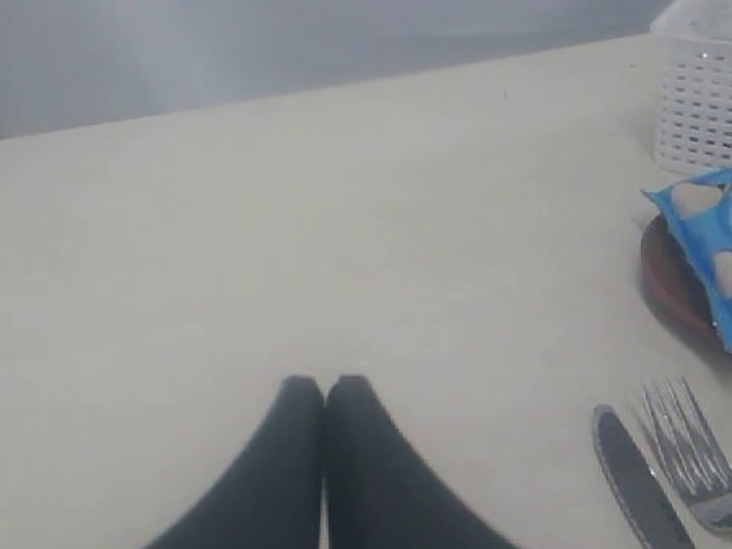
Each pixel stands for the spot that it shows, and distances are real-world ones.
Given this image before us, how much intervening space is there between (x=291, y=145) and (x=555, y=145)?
195 mm

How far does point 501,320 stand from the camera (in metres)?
0.419

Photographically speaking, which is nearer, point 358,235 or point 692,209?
point 692,209

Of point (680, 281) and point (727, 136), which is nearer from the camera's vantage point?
point (680, 281)

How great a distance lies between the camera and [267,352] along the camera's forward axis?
1.357 feet

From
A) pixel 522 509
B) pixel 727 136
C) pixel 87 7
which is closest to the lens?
pixel 522 509

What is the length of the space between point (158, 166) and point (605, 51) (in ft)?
1.323

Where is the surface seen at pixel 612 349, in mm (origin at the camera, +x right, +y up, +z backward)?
(118, -36, -394)

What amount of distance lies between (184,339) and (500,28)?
20.38 inches

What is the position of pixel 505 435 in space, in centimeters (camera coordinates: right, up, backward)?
(6.1, -7.0, -35.8)

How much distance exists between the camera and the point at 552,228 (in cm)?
48.2

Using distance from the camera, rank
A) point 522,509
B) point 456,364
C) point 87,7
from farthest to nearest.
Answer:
1. point 87,7
2. point 456,364
3. point 522,509

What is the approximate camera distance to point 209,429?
1.233 ft

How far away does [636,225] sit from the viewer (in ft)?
1.567

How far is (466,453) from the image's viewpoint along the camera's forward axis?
1.155 ft

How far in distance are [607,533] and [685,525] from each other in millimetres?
29

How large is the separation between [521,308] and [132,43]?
481 mm

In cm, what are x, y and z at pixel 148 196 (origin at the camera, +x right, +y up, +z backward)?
(-15.5, 5.6, -56.4)

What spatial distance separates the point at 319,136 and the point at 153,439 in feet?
1.031

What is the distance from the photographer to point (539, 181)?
0.531 meters

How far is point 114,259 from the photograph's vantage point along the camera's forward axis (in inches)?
19.72

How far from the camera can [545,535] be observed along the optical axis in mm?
318
